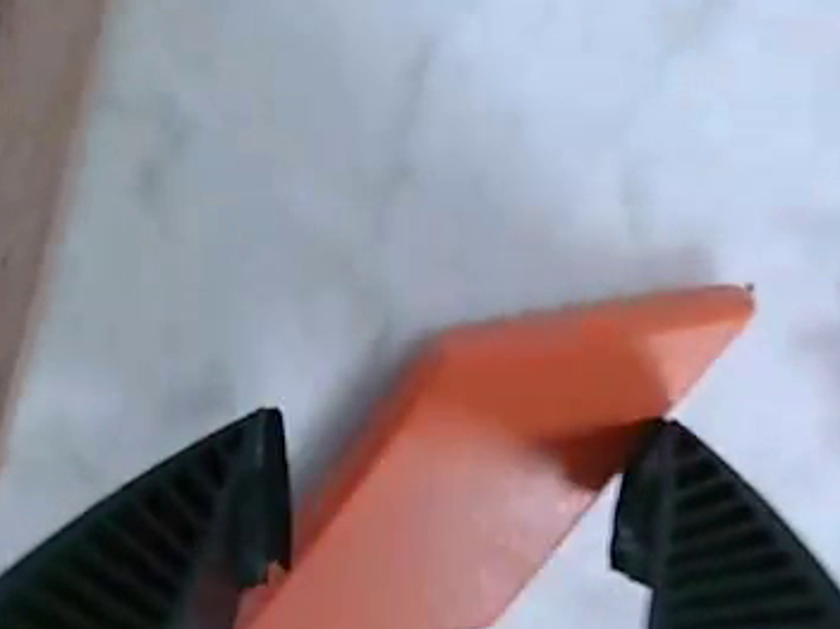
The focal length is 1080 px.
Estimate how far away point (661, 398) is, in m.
0.119
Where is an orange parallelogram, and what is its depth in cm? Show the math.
Location: (494, 510)
Opposite edges: (391, 392), (563, 537)
Apparent span = sqrt((563 - 391)^2 + (537 - 392)^2) = 225 px
Actual span ≈ 2.6 cm
Depth = focal length * actual span / apparent span = 1080 * 2.6 / 225 = 12.5 cm
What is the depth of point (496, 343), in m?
0.118
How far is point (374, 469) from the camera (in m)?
0.121
